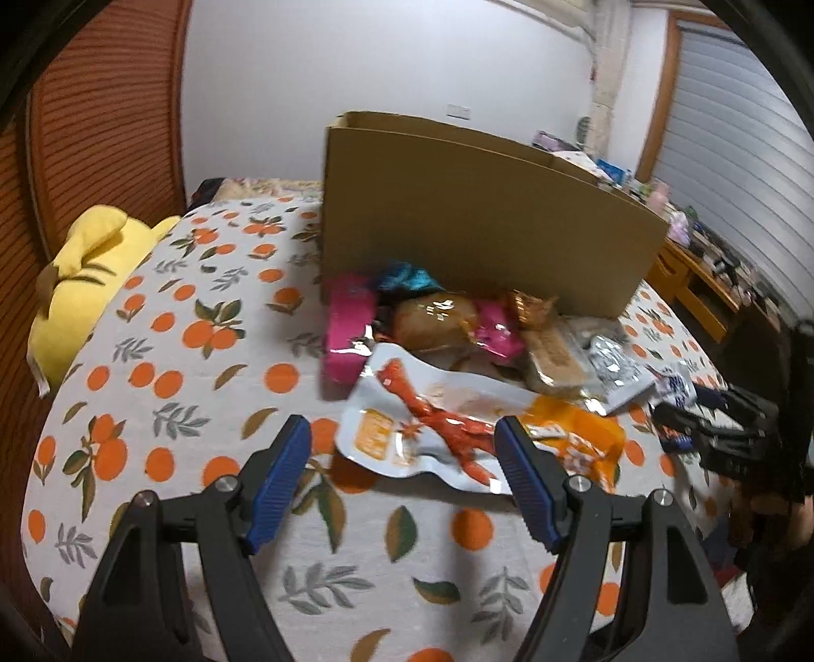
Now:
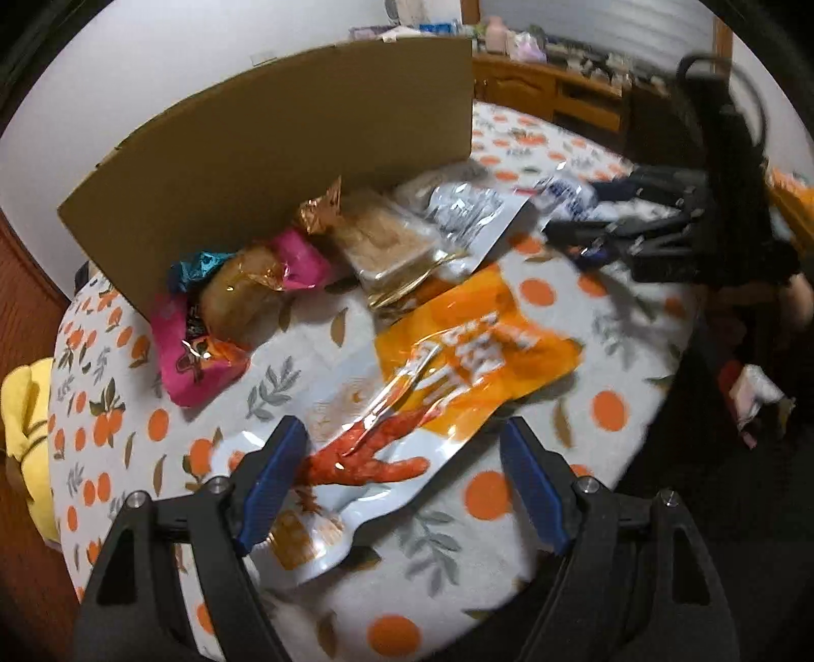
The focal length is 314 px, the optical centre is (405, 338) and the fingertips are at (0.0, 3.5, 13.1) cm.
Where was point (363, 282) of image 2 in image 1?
[534, 381]
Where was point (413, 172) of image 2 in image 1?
[579, 310]
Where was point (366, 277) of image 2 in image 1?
[542, 379]
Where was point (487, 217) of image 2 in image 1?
[626, 380]
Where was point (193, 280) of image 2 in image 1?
[402, 286]
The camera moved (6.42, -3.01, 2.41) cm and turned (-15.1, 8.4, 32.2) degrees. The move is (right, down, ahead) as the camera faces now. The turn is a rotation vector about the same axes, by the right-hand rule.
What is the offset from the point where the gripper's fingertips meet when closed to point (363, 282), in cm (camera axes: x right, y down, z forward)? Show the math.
Same point in image 1: (534, 381)
Lens distortion: too large to triangulate
Depth by eye ≈ 15.7 cm
Right of the camera = (x − centre x) × depth ÷ focal length = (363 − 405) × 15.7 ÷ 314 = -2.1 cm
Down from the camera = (y − centre y) × depth ÷ focal length = (282 − 338) × 15.7 ÷ 314 = -2.8 cm
From the fingertips = (right, down, depth) − fingertips = (-2.1, -2.8, 15.7) − (0.0, 3.5, 13.1) = (-2.1, -6.3, 2.6) cm
Is that point where the fingertips would close? no
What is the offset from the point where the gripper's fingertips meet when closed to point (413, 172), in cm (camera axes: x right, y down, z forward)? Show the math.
Same point in image 1: (579, 310)
Lens distortion: too large to triangulate
Depth by eye ≈ 23.5 cm
Right of the camera ≈ 0.7 cm
Down from the camera ≈ -13.8 cm
From the fingertips = (right, down, depth) − fingertips = (0.7, -13.8, 23.5) − (0.0, 3.5, 13.1) = (0.7, -17.3, 10.4) cm
Is that point where the fingertips would close? no
